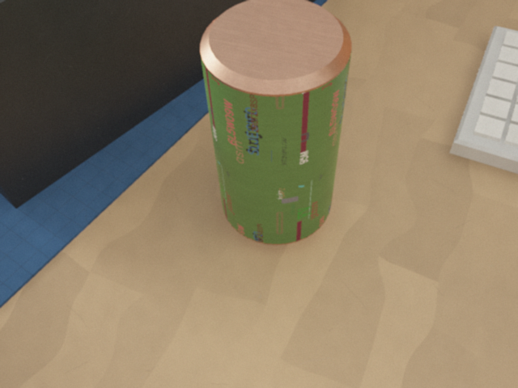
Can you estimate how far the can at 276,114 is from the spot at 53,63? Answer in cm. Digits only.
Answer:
14.2
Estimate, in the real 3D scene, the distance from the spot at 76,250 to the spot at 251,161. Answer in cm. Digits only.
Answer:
12.9
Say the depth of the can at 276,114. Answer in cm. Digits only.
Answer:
22.5
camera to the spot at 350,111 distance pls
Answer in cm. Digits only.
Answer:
37.5
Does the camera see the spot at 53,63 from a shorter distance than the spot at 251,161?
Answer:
No
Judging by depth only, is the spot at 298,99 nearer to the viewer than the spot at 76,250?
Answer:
Yes
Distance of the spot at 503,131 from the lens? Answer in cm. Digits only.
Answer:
34.1
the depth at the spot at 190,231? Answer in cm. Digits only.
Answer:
31.9
